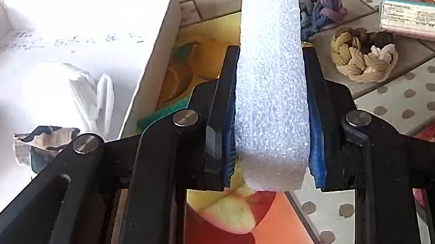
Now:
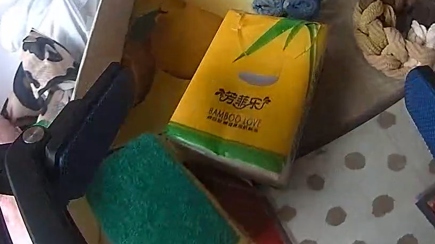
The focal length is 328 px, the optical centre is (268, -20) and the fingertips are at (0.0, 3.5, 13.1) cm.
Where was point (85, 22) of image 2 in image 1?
[139, 47]
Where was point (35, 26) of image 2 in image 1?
[94, 48]
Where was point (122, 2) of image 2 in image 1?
[170, 36]
